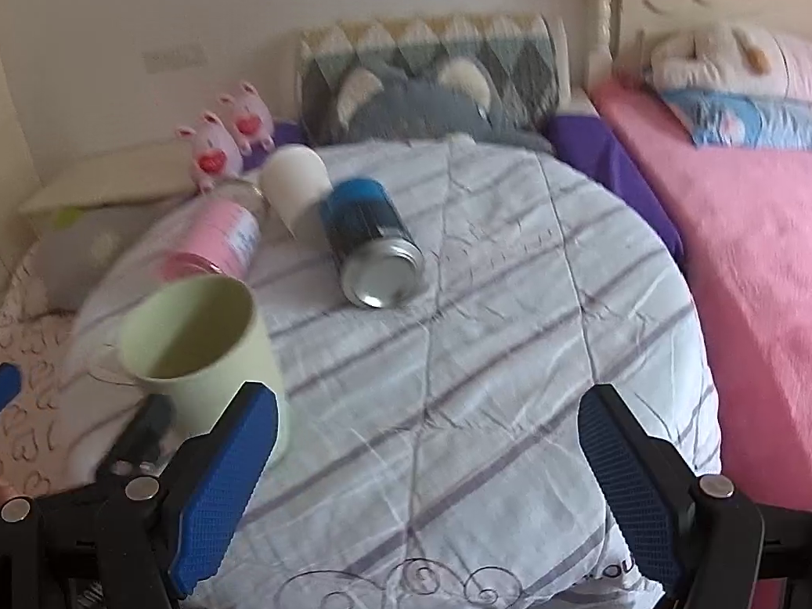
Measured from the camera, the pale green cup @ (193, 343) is 10 inches away.
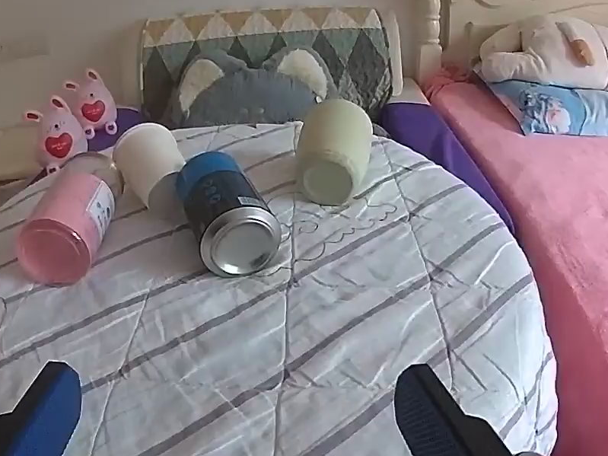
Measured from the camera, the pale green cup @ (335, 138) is 17 inches away.
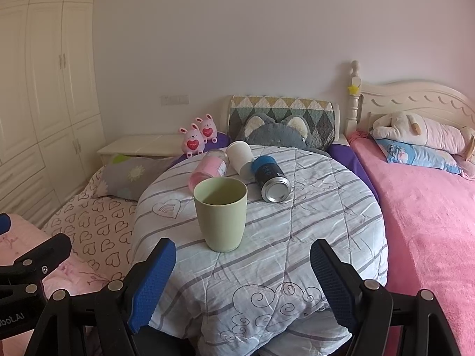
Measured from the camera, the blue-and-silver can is 17 inches away.
